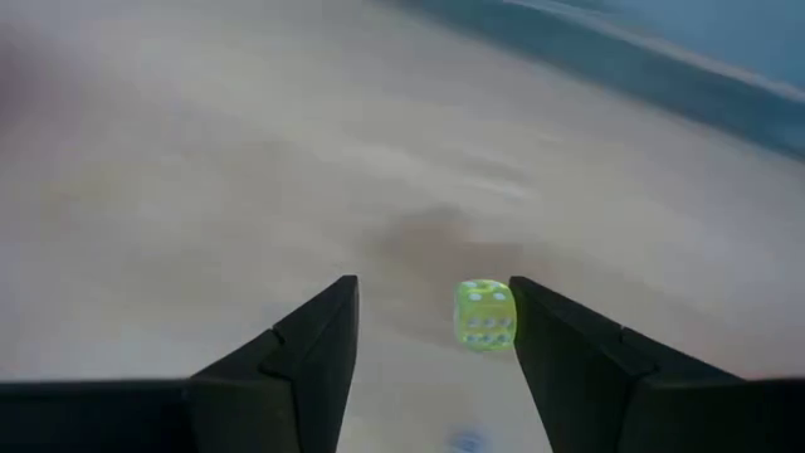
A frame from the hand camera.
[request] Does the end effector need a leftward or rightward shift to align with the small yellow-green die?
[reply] Right
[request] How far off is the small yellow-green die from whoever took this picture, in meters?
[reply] Approx. 0.105 m
